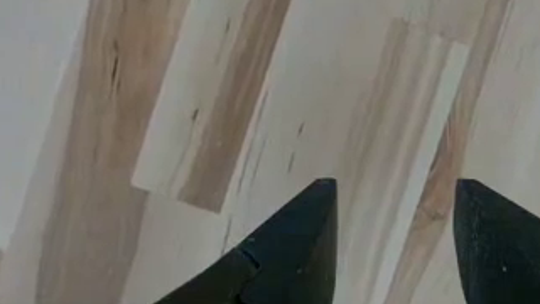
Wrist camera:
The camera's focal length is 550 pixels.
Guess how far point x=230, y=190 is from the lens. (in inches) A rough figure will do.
11 inches
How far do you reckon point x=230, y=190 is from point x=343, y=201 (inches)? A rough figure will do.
2 inches
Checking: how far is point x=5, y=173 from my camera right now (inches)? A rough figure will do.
11 inches
